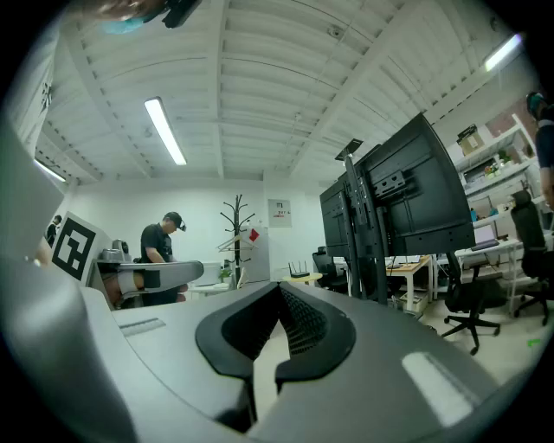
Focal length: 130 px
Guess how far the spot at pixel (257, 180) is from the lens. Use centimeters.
287.5 centimeters
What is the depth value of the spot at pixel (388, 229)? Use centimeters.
63.2 centimeters
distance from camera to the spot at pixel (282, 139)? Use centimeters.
206.0 centimeters
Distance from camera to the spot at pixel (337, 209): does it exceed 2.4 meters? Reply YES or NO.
NO
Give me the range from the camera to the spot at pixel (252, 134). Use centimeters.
190.1 centimeters
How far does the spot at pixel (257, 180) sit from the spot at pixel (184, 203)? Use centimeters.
162.6 centimeters
